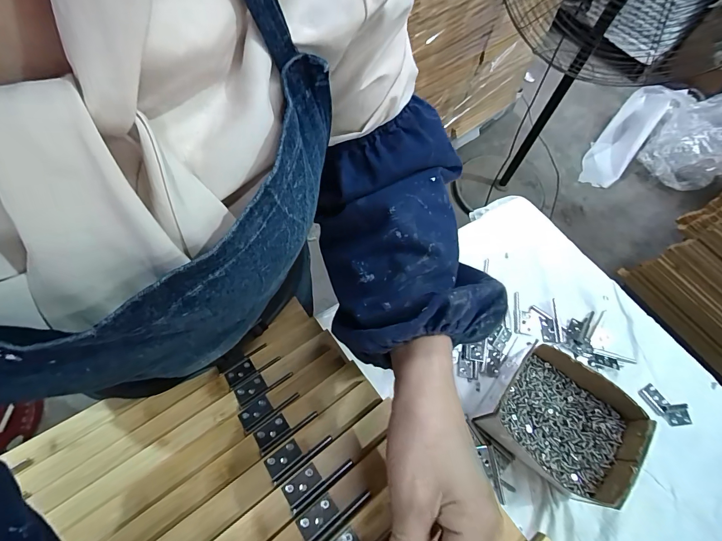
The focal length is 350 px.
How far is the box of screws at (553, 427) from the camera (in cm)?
36.2
